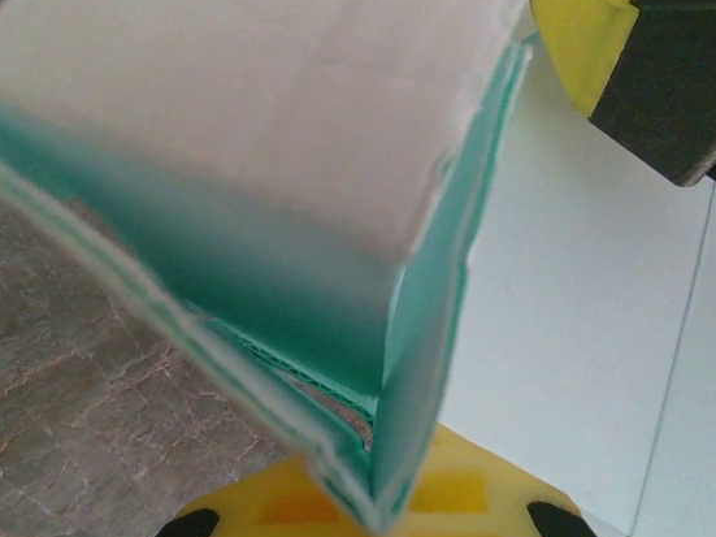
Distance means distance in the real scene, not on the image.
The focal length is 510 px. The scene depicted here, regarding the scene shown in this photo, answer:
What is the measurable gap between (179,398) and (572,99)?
0.571 ft

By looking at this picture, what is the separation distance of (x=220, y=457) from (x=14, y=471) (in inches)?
2.80

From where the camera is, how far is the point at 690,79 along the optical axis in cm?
11.6

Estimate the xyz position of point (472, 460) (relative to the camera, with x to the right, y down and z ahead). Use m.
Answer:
(0.017, 0.028, 0.076)

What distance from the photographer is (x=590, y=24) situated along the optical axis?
0.395 ft

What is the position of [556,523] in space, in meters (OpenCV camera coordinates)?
(0.023, 0.029, 0.059)

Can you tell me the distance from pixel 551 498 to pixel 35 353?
171 millimetres

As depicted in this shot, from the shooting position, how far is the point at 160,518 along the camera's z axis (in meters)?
0.19

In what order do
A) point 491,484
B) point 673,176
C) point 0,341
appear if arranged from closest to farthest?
point 491,484
point 673,176
point 0,341

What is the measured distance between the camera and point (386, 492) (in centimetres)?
6.8

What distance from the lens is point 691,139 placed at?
0.13m

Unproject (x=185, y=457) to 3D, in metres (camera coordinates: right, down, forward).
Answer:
(-0.068, 0.074, 0.202)

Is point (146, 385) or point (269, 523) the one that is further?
point (146, 385)

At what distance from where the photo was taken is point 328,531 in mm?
61

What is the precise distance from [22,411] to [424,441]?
151 millimetres

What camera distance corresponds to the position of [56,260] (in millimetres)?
179

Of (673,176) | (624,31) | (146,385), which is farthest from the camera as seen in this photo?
(146,385)

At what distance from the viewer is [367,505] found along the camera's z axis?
6.5 centimetres

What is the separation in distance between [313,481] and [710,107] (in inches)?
4.83

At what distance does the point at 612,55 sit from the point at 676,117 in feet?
0.08

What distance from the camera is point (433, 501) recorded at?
7.1cm

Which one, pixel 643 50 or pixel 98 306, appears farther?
pixel 98 306

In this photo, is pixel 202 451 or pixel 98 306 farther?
pixel 202 451
